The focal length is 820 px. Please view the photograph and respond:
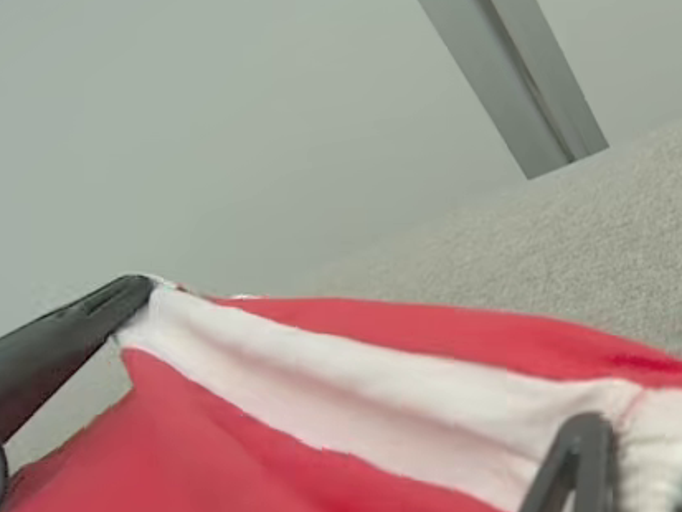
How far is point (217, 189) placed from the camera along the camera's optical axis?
2.552ft

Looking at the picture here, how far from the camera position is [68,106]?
0.778 m

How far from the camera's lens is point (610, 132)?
628 millimetres

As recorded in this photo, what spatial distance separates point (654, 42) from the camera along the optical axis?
0.578m

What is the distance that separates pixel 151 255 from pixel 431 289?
57.8cm

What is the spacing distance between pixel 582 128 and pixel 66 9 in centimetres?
39.6

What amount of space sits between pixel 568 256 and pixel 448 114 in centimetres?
42.5

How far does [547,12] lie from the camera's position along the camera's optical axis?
0.598 meters

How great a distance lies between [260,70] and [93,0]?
127 millimetres

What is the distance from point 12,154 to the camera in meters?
0.826

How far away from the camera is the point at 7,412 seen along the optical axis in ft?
1.098

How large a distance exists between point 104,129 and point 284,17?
19.8 cm

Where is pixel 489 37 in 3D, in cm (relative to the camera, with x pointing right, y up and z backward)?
(10.9, 16.2, -62.4)

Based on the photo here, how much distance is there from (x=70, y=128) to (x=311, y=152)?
0.202 m

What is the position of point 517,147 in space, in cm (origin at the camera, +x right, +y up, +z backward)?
(13.9, 8.9, -66.4)

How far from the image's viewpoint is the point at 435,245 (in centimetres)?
34.0

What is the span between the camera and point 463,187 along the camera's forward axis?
696 millimetres

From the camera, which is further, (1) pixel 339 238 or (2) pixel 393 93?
(1) pixel 339 238

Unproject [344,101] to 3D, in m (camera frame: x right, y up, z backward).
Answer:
(0.007, 0.119, -0.692)
